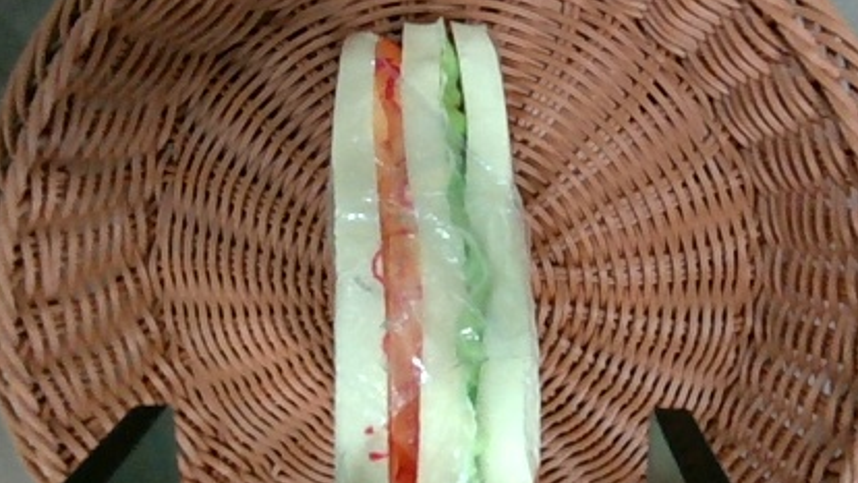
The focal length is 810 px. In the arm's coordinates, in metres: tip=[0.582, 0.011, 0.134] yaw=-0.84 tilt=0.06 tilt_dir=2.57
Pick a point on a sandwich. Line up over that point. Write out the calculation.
Sandwich: at (434, 285)
Going straight down, the gripper lands at: (432, 365)
Gap right in the image ≈ -0.001 m
Gap up in the image ≈ 0.014 m
Image right, in the arm's axes = (cos(yaw), sin(yaw)) = (cos(-0.84), sin(-0.84)) = (0.667, -0.745)
Image up, in the arm's axes = (-sin(yaw), cos(yaw)) = (0.745, 0.667)
Move = gap right * image right + gap up * image up = -0.001 * (0.667, -0.745) + 0.014 * (0.745, 0.667) = (0.010, 0.010) m
New position = tip + move = (0.582, 0.011) + (0.010, 0.010) = (0.592, 0.021) m
Length of the move = sqrt(0.010^2 + 0.010^2) = 0.014 m
Lined up before the move (within 0.02 m)? 0.014 < 0.02, so yes
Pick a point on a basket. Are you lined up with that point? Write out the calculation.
Basket: at (185, 233)
Going straight down, the gripper lands at: (432, 365)
Gap right in the image ≈ -0.100 m
Gap up in the image ≈ 0.004 m
Image right, in the arm's axes = (cos(yaw), sin(yaw)) = (cos(-0.84), sin(-0.84)) = (0.667, -0.745)
Image up, in the arm's axes = (-sin(yaw), cos(yaw)) = (0.745, 0.667)
Move = gap right * image right + gap up * image up = -0.100 * (0.667, -0.745) + 0.004 * (0.745, 0.667) = (-0.064, 0.077) m
New position = tip + move = (0.582, 0.011) + (-0.064, 0.077) = (0.518, 0.088) m
Length of the move = sqrt((-0.064)^2 + 0.077^2) = 0.100 m
Lined up (within 0.02 m)? 0.100 >= 0.02, so no
